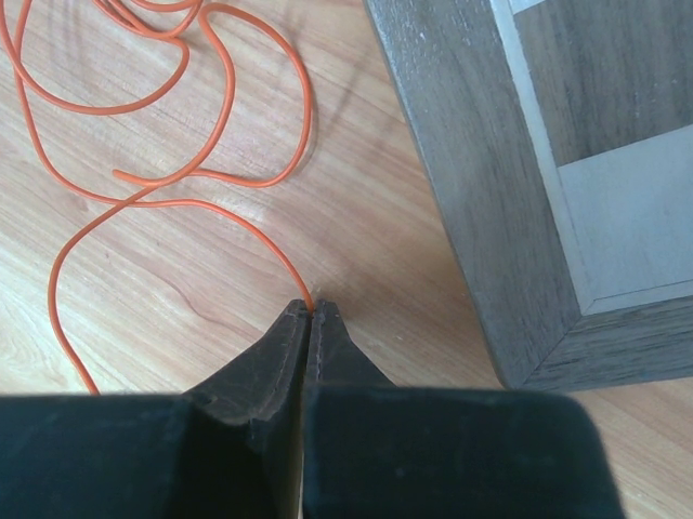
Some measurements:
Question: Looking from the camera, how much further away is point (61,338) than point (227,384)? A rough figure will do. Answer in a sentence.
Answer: Along the optical axis, point (61,338) is offset behind point (227,384) by 4 inches.

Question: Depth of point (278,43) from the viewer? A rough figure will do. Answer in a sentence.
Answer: Looking through the camera, point (278,43) is about 5 inches away.

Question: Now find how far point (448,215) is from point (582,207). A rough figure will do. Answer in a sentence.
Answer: From point (582,207) to point (448,215) it is 1 inch.

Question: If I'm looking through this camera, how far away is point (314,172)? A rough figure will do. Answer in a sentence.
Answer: The camera's distance to point (314,172) comes out to 5 inches.

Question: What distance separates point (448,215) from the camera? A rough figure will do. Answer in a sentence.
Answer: In this image, the depth of point (448,215) is roughly 4 inches.

